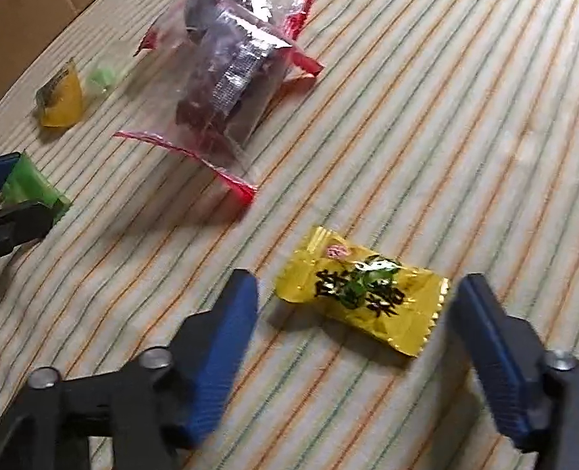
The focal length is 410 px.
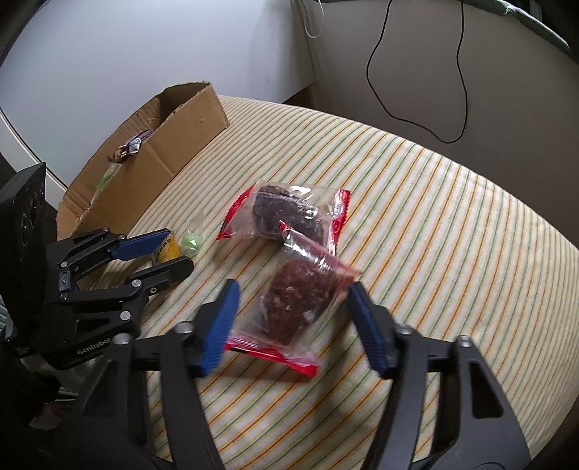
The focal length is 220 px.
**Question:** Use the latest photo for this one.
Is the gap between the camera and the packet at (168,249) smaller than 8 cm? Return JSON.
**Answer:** {"value": false}

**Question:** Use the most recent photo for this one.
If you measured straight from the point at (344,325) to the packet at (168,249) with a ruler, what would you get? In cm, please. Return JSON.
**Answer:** {"value_cm": 13.7}

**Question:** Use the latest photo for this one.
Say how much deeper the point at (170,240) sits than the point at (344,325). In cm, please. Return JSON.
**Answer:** {"value_cm": 4.0}

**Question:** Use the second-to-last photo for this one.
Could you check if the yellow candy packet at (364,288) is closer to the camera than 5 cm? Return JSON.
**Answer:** {"value": false}

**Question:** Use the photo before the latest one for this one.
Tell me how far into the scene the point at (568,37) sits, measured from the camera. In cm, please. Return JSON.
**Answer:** {"value_cm": 14.0}

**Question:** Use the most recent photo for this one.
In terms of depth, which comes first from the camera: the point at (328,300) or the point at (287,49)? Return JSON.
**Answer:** {"value": "point at (328,300)"}

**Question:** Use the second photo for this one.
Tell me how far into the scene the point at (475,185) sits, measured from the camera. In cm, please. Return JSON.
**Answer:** {"value_cm": 13.2}

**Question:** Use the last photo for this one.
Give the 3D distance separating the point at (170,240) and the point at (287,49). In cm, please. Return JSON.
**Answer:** {"value_cm": 50.8}

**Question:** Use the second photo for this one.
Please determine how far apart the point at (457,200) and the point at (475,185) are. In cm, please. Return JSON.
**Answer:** {"value_cm": 2.9}

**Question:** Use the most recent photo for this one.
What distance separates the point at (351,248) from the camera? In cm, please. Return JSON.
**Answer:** {"value_cm": 13.7}

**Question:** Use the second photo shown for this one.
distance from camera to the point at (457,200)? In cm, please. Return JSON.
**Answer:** {"value_cm": 13.2}

